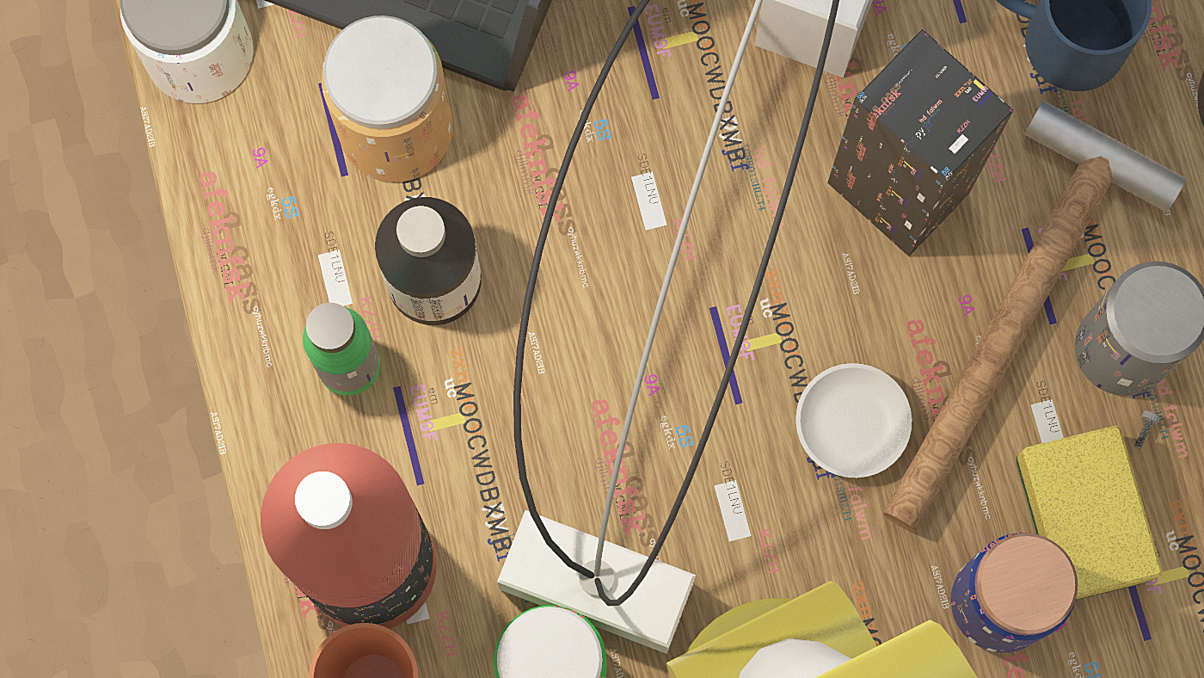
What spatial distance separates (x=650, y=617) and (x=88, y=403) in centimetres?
91.6

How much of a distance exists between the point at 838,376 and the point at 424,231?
307mm

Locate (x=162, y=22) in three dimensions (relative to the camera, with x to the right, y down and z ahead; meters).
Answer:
(-0.285, -0.205, 1.708)

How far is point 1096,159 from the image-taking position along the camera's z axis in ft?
5.856

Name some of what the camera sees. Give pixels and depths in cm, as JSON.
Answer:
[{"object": "hammer", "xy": [1028, 292], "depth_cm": 176.6}, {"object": "bolt", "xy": [1149, 421], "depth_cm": 176.6}]

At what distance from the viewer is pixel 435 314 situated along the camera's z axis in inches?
69.02

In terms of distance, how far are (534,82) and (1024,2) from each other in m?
0.341

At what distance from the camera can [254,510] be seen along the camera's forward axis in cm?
176.1

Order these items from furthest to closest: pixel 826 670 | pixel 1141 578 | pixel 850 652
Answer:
pixel 1141 578
pixel 850 652
pixel 826 670

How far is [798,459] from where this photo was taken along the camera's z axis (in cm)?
176.8

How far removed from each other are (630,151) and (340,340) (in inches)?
10.78

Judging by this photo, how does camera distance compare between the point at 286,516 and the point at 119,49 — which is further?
the point at 119,49

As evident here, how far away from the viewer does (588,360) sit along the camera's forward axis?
178.2 cm

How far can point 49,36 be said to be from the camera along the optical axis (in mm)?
2522

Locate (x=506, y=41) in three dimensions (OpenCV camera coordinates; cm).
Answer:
(-6.5, -20.5, 181.5)

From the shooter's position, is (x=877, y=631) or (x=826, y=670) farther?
(x=877, y=631)

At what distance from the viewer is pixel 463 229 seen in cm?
169.3

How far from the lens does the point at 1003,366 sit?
175.9 cm
